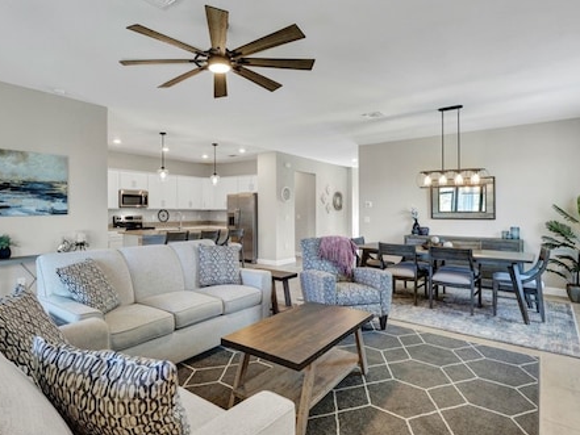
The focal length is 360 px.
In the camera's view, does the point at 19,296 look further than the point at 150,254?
No

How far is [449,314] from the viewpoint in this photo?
4554 mm

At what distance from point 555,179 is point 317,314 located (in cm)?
493

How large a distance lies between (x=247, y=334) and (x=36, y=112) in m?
3.57

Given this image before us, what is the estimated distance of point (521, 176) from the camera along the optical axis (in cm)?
595

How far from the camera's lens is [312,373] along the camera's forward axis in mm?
2109

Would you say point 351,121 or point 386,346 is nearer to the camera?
point 386,346

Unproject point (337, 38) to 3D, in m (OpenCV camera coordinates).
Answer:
(0.36, -1.41, 2.86)

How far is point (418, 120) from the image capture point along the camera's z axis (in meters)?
5.47

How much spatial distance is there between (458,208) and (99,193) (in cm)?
563

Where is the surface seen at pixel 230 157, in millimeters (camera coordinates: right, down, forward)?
(-1497, -1493, 8708)

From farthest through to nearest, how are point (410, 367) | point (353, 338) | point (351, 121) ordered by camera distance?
point (351, 121)
point (353, 338)
point (410, 367)

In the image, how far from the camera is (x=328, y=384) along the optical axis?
2390 mm

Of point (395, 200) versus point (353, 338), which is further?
point (395, 200)

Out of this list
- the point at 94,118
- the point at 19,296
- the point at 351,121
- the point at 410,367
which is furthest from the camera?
the point at 351,121

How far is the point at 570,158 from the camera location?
5680mm

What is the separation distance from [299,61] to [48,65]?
95.1 inches

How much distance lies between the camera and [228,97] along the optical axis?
4.25 meters

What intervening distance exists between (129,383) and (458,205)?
6343 millimetres

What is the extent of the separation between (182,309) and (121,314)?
46 centimetres

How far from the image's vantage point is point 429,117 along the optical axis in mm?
5340

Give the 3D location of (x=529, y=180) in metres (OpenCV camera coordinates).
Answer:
(3.63, -0.57, 5.91)

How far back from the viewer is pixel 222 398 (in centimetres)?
240
